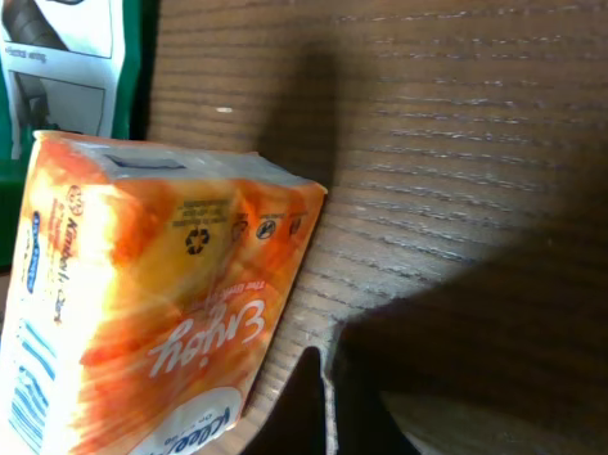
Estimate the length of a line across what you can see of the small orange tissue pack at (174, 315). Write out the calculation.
Actual span ≈ 5.4 cm
Edge pixels: (10, 291), (273, 330)
Apparent span = √((273 − 10)² + (330 − 291)²) = 266 px
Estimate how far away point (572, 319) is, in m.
0.072
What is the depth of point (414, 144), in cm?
8.4
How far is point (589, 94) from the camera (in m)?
0.067
